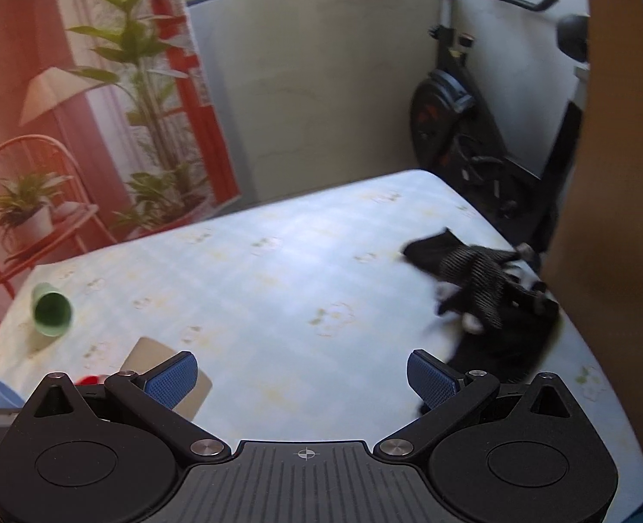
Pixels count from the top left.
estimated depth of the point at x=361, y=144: 139 cm
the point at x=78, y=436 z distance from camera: 5 cm
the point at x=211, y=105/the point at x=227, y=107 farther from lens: the point at x=227, y=107
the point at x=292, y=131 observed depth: 130 cm
